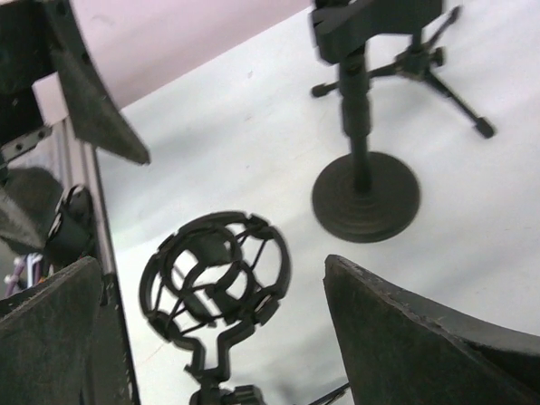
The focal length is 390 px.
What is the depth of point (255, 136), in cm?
52.9
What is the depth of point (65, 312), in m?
0.110
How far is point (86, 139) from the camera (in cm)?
29.3
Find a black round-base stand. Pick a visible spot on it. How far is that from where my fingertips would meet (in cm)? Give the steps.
Where the fingertips would meet: at (212, 264), depth ~ 14.9 cm
Black round-base stand: at (366, 215), depth ~ 39.6 cm
Ahead = object depth - fingertip depth = 39.6 - 14.9 = 24.7 cm
Right of the fingertips ~ 15.6 cm
Down from the fingertips ~ -2.1 cm
Total distance = sqrt(ahead**2 + right**2 + down**2) = sqrt(24.7**2 + 15.6**2 + (-2.1)**2) = 29.3 cm
